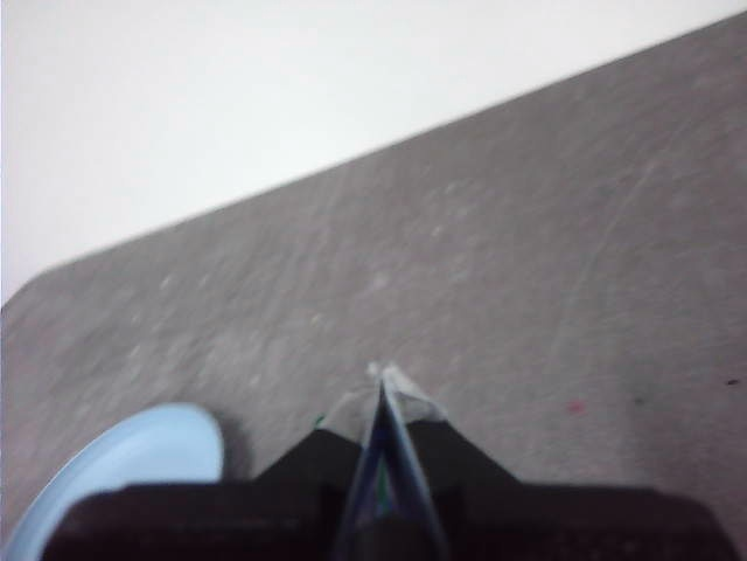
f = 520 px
(1) In the wrist camera image, what side-to-side and up-down translation aligns the tool tip with the plate @ (130, 469)?
Solution: Left 8.6 inches; down 9.7 inches
(2) Looking down the gripper's axis, how far ahead of the tips is the plate @ (130, 469)?
Solution: Approximately 9.9 inches
